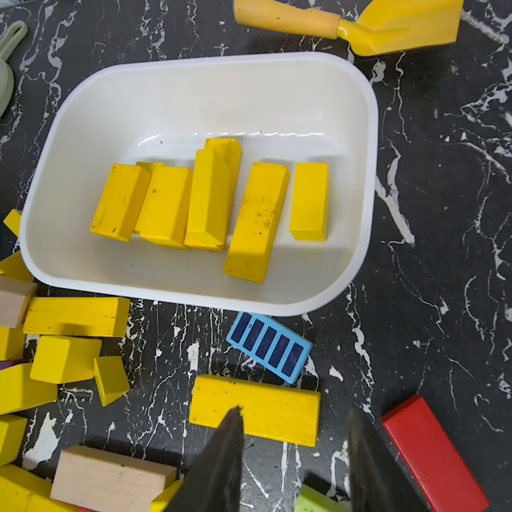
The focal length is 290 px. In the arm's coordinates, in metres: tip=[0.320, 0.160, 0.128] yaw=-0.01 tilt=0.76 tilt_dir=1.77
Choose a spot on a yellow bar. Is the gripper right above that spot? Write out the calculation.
Yellow bar: pixel (281, 411)
Where the gripper would land: (328, 383)
Gap right in the image ~ -0.031 m
Gap up in the image ~ -0.015 m
Image right, in the arm's axes = (cos(yaw), sin(yaw)) = (cos(-0.01), sin(-0.01)) = (1.000, -0.010)
Image up, in the arm's axes = (-sin(yaw), cos(yaw)) = (0.010, 1.000)
Move = gap right * image right + gap up * image up = -0.031 * (1.000, -0.010) + (-0.015) * (0.010, 1.000) = (-0.031, -0.015) m
Target = tip + move = (0.320, 0.160) + (-0.031, -0.015) = (0.289, 0.145) m
Length of the move = sqrt((-0.031)**2 + (-0.015)**2) = 0.034 m
Lined up (within 0.02 m)? 0.034 >= 0.02, so no
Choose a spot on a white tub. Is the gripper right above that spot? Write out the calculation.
White tub: pixel (295, 103)
Where the gripper would land: (328, 383)
Gap right in the image ~ -0.019 m
Gap up in the image ~ 0.194 m
Image right, in the arm's axes = (cos(yaw), sin(yaw)) = (cos(-0.01), sin(-0.01)) = (1.000, -0.010)
Image up, in the arm's axes = (-sin(yaw), cos(yaw)) = (0.010, 1.000)
Move = gap right * image right + gap up * image up = -0.019 * (1.000, -0.010) + 0.194 * (0.010, 1.000) = (-0.017, 0.194) m
Target = tip + move = (0.320, 0.160) + (-0.017, 0.194) = (0.303, 0.354) m
Length of the move = sqrt((-0.017)**2 + 0.194**2) = 0.195 m
Lined up (within 0.02 m)? 0.195 >= 0.02, so no
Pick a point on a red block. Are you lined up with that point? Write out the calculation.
Red block: pixel (437, 466)
Where the gripper would land: (328, 383)
Gap right in the image ~ 0.064 m
Gap up in the image ~ -0.039 m
Image right, in the arm's axes = (cos(yaw), sin(yaw)) = (cos(-0.01), sin(-0.01)) = (1.000, -0.010)
Image up, in the arm's axes = (-sin(yaw), cos(yaw)) = (0.010, 1.000)
Move = gap right * image right + gap up * image up = 0.064 * (1.000, -0.010) + (-0.039) * (0.010, 1.000) = (0.064, -0.040) m
Target = tip + move = (0.320, 0.160) + (0.064, -0.040) = (0.384, 0.120) m
Length of the move = sqrt(0.064**2 + (-0.040)**2) = 0.075 m
Lined up (within 0.02 m)? 0.075 >= 0.02, so no
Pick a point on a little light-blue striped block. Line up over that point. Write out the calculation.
Little light-blue striped block: pixel (264, 340)
Where the gripper would land: (328, 383)
Gap right in the image ~ -0.044 m
Gap up in the image ~ 0.028 m
Image right, in the arm's axes = (cos(yaw), sin(yaw)) = (cos(-0.01), sin(-0.01)) = (1.000, -0.010)
Image up, in the arm's axes = (-sin(yaw), cos(yaw)) = (0.010, 1.000)
Move = gap right * image right + gap up * image up = -0.044 * (1.000, -0.010) + 0.028 * (0.010, 1.000) = (-0.044, 0.028) m
Target = tip + move = (0.320, 0.160) + (-0.044, 0.028) = (0.276, 0.188) m
Length of the move = sqrt((-0.044)**2 + 0.028**2) = 0.052 m
Lined up already (within 0.02 m)? 0.052 >= 0.02, so no
